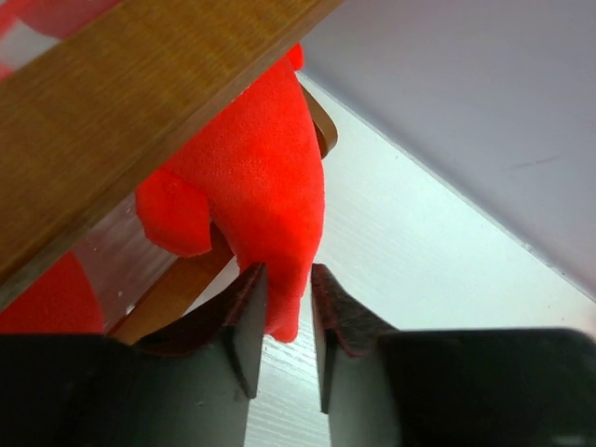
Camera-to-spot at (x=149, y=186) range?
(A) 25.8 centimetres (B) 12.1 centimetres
(B) 12.1 centimetres
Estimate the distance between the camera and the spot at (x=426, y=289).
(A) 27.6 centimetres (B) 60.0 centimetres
(A) 27.6 centimetres
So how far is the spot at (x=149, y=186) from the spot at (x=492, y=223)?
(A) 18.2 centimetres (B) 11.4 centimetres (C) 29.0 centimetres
(C) 29.0 centimetres
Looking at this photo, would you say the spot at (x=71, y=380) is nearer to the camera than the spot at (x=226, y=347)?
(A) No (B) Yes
(B) Yes
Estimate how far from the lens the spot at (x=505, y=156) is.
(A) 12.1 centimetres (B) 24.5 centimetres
(B) 24.5 centimetres
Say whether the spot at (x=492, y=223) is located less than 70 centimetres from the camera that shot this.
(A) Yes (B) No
(A) Yes
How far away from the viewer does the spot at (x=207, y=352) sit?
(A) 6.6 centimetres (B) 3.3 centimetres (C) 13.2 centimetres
(A) 6.6 centimetres
